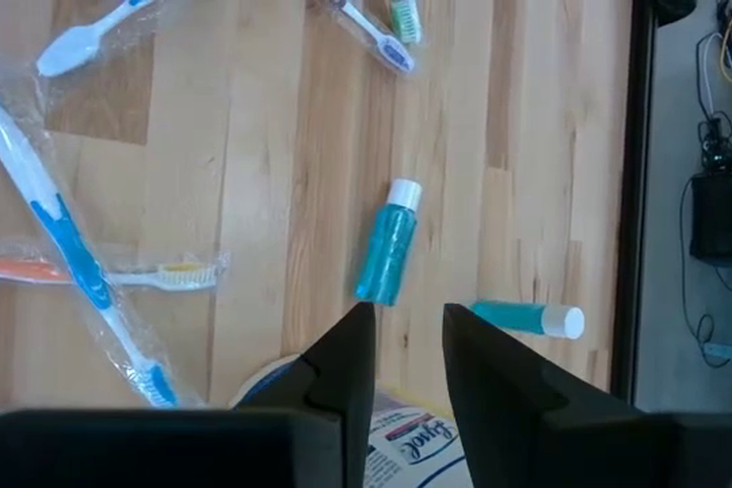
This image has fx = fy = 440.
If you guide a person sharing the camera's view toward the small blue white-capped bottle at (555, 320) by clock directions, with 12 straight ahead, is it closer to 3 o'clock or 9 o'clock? 3 o'clock
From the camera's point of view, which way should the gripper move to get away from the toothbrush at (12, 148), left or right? right
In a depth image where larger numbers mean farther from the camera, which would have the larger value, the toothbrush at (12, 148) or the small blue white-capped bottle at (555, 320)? the small blue white-capped bottle
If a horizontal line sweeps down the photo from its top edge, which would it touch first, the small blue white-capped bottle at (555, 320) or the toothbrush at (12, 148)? the toothbrush
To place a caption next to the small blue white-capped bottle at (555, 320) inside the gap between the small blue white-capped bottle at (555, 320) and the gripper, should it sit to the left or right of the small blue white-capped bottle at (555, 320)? left
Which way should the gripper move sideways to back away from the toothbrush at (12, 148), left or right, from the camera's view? right
